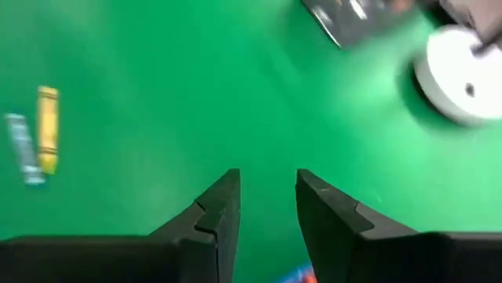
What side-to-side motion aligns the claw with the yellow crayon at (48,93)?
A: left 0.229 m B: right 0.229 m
A
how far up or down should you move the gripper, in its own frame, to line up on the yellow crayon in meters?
up 0.005 m
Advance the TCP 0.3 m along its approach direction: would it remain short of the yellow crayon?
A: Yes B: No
B
